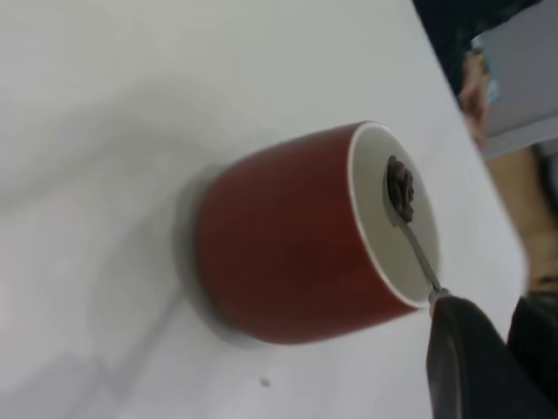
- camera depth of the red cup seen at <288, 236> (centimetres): 20.8
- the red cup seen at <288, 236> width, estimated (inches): 3.4
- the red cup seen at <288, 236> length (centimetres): 12.2
